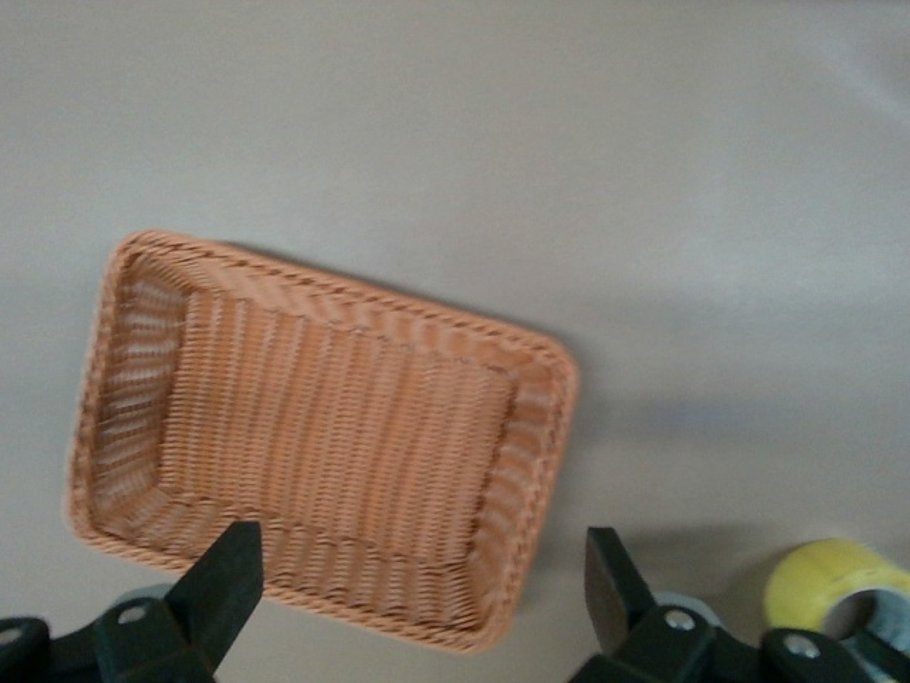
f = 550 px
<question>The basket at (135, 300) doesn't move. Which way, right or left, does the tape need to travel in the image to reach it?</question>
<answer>left</answer>
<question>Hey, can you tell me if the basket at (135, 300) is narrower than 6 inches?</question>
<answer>no</answer>
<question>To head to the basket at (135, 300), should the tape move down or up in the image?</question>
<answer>up</answer>
